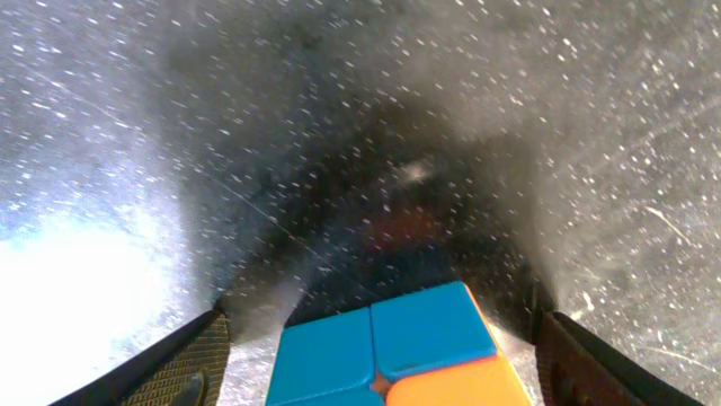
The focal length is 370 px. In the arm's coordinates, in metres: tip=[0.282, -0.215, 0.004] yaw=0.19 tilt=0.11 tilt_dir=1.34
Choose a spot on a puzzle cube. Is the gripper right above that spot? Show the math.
Puzzle cube: at (393, 350)
Going straight down, the gripper lands at: (359, 319)
Gap right in the image: about 0.006 m
Gap up in the image: about 0.006 m (as if seen from straight overhead; perspective puts the point's pixel below the landing spot)
Image right, in the arm's axes = (cos(yaw), sin(yaw)) = (cos(0.19), sin(0.19)) = (0.982, 0.189)
Image up, in the arm's axes = (-sin(yaw), cos(yaw)) = (-0.189, 0.982)
Move = gap right * image right + gap up * image up = 0.006 * (0.982, 0.189) + 0.006 * (-0.189, 0.982) = (0.005, 0.007) m
New position = tip + move = (0.282, -0.215) + (0.005, 0.007) = (0.287, -0.208) m
Length of the move = sqrt(0.005^2 + 0.007^2) = 0.009 m
Lined up (within 0.02 m)? 0.009 < 0.02, so yes
